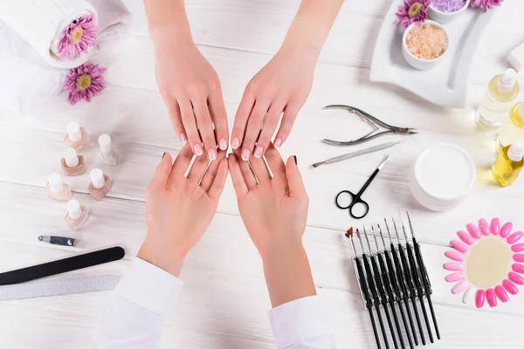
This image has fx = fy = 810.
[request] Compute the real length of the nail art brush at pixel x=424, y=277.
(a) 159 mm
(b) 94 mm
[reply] (a)
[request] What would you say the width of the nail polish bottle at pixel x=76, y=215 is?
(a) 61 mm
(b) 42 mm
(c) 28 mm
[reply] (c)
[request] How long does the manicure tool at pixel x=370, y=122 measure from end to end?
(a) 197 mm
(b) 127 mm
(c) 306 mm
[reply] (b)
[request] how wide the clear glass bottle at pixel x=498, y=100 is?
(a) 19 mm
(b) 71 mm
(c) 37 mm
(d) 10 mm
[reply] (c)
